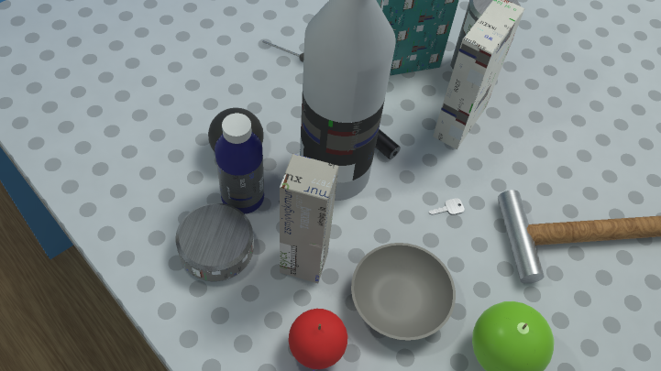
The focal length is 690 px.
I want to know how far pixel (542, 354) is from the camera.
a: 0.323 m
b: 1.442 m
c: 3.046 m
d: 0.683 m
d: 0.683 m

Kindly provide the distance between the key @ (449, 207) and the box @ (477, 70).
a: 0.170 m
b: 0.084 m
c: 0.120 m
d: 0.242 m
a: 0.170 m

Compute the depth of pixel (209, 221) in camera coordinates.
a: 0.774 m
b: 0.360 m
a: 0.774 m

